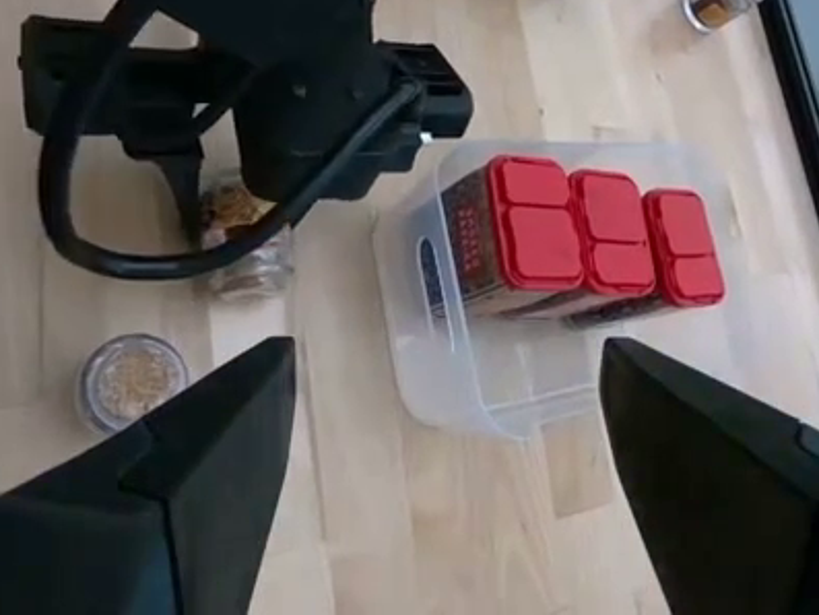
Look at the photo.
Input: From the viewpoint of the camera, is the red spice box at x=512, y=232 to the right or left of the small round spice jar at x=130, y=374?
Output: right
Input: which way does the red spice box at x=512, y=232 move in the image to get to the small round spice jar, up or down?
Output: down
